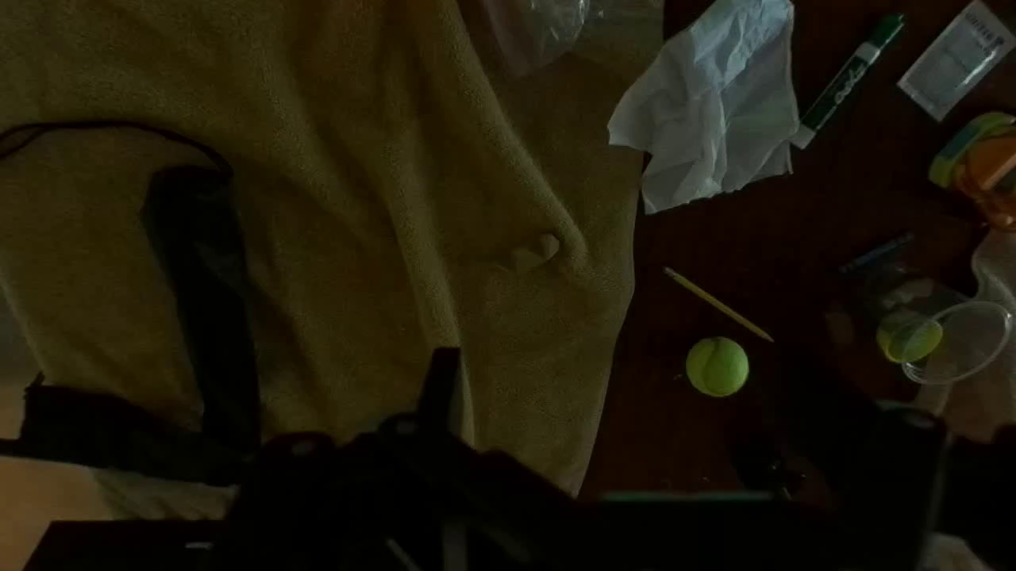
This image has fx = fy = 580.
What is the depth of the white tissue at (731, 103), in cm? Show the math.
Physical size ≈ 15.9 cm
Endpoints: (613, 111), (796, 100)
Size in pixels = √((796 - 613)² + (111 - 100)²) = 183 px
Depth = focal length × physical size / size in pixels = 580 × 15.9 / 183 = 50.4 cm
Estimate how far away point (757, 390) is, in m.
0.692
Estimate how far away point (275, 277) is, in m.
0.553
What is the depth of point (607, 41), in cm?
45.4
